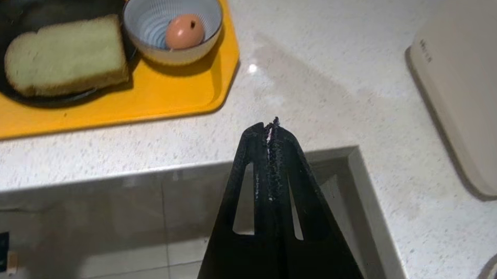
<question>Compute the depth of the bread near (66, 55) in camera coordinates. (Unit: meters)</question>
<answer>Maybe 0.398 m.</answer>
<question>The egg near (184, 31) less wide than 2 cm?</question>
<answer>no</answer>
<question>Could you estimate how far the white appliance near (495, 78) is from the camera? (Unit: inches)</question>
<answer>About 13.2 in.</answer>
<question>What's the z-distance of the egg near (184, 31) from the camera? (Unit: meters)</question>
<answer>0.407 m.</answer>
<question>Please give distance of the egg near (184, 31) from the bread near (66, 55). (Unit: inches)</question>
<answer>My estimate is 5.6 in.</answer>
